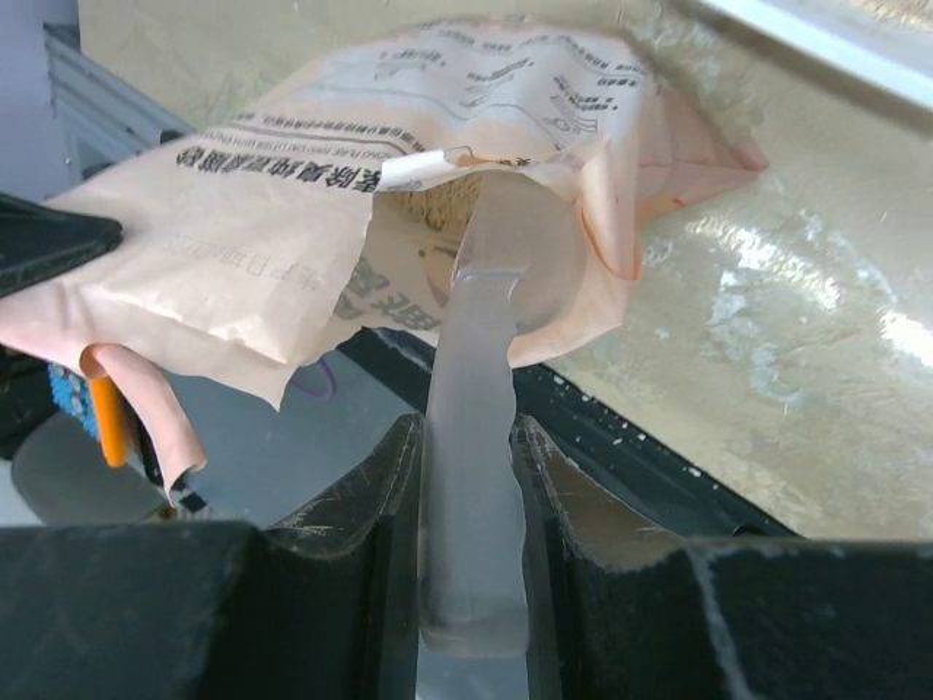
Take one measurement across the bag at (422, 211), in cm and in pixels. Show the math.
Actual size ≈ 32.1 cm
Edges: (16, 348), (699, 119)
Apparent size = √((699 − 16)² + (348 − 119)²) = 720 px
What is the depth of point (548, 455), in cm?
11.2
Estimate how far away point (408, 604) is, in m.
0.10
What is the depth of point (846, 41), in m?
0.21
